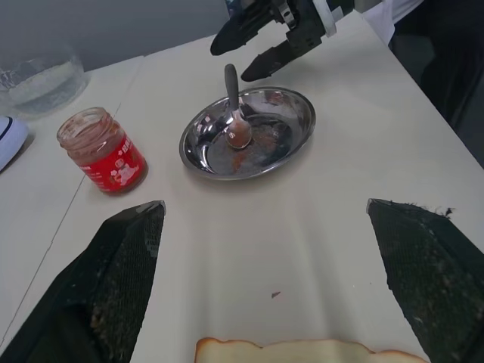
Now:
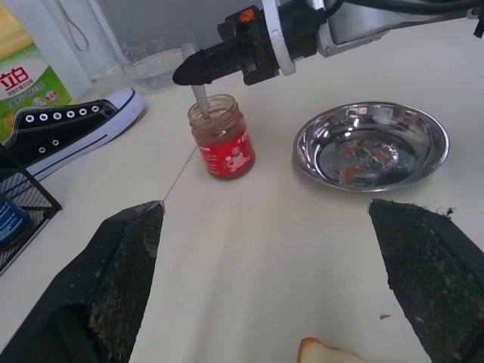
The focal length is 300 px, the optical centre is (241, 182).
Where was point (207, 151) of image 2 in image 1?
[89, 170]
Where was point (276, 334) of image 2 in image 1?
[180, 341]
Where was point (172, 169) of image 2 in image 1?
[64, 196]
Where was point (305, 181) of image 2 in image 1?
[199, 179]
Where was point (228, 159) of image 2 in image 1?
[113, 173]
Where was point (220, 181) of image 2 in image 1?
[113, 198]
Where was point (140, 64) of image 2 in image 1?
[16, 88]
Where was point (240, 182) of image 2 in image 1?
[135, 194]
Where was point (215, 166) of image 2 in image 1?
[103, 183]
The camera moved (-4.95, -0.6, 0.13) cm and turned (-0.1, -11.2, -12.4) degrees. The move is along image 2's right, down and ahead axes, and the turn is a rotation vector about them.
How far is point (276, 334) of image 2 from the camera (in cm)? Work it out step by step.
In image 1: (180, 341)
Lens distortion: small
With the camera's turn undone = (180, 341) rotated by (0.1, 11.2, 12.4) degrees = (208, 325)
Parallax in x = 208 - 276 = -68 px
Pixels from centre = 208 - 241 = -33 px
Depth = (focal length * move right - pixels from centre * move ahead) / parallax = (300 * (-4.95) - (-33) * 0.13) / (-68) = (-1485 - (-4.29)) / (-68) = -1480.71 / (-68) = 21.8 cm
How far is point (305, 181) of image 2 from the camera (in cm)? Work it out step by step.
In image 1: (199, 179)
Lens distortion: small
With the camera's turn undone = (199, 179) rotated by (0.1, 11.2, 12.4) degrees = (259, 176)
Parallax in x = 259 - 305 = -46 px
Pixels from centre = 259 - 241 = 18 px
Depth = (focal length * move right - pixels from centre * move ahead) / parallax = (300 * (-4.95) - 18 * 0.13) / (-46) = (-1485 - 2.34) / (-46) = -1487.34 / (-46) = 32.3 cm
